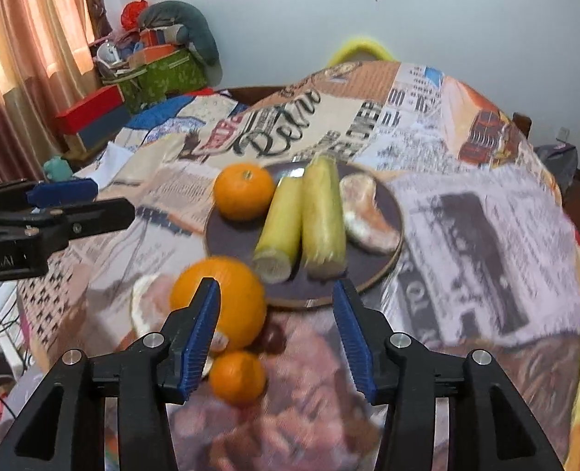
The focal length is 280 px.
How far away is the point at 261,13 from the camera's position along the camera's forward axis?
120.6 centimetres

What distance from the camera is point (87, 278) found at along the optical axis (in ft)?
0.83

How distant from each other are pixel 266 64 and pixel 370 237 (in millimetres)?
1570

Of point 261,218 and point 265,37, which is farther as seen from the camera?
point 265,37

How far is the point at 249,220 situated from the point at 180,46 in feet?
5.38

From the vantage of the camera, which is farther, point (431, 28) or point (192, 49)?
point (192, 49)

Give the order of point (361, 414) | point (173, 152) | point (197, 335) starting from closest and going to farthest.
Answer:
point (197, 335)
point (361, 414)
point (173, 152)

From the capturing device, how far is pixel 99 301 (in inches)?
9.14

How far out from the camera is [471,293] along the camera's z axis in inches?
8.24

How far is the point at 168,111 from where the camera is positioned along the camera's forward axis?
0.95 meters

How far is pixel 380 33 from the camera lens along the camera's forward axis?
3.622 feet

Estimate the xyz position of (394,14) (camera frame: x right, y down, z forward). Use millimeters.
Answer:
(528, -1044, 1001)

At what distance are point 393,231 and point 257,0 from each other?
1.57m

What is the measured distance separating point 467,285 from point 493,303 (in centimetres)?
3.3

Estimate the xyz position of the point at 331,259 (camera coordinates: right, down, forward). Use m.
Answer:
(0.032, 0.018, 0.220)

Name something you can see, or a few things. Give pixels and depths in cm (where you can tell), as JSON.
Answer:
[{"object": "curtain", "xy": [6, 18]}, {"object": "dark round plate", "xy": [236, 234], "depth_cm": 28.3}, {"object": "pomelo wedge", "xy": [366, 215], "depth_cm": 26.0}]

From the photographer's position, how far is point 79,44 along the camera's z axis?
1107 mm

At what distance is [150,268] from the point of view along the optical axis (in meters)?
0.26
